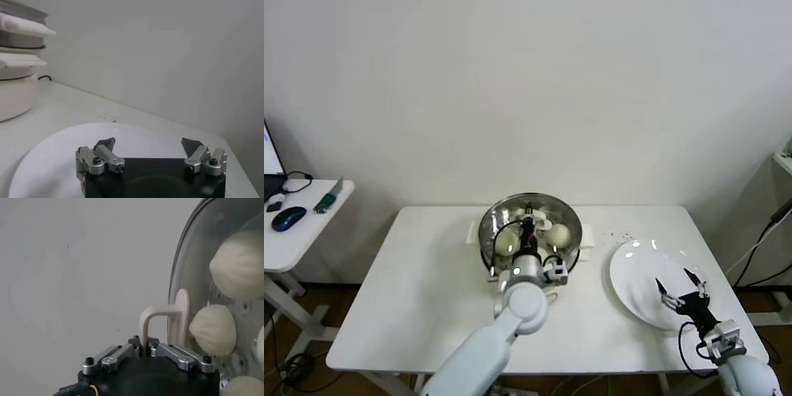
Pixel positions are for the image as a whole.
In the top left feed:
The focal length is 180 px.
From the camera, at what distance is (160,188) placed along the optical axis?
126 millimetres

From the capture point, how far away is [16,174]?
21.7cm

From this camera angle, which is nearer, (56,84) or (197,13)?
(197,13)

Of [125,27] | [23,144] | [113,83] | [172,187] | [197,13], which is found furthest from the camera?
[113,83]

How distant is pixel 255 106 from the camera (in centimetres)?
51.7

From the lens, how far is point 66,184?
0.800ft

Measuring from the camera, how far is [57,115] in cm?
43.2

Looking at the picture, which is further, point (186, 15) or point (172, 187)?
point (186, 15)

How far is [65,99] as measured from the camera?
53.0cm

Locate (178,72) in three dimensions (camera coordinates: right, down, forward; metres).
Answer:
(0.145, -0.083, 0.552)

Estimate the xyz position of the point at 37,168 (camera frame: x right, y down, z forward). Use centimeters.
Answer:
(-12.6, 9.3, 24.4)

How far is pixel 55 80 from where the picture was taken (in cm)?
67.1

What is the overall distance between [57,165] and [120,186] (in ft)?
0.567

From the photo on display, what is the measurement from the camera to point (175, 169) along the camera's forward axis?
0.149 m

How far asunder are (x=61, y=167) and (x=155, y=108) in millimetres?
383

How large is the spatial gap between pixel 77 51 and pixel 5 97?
337 millimetres

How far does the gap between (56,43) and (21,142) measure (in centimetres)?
43.3
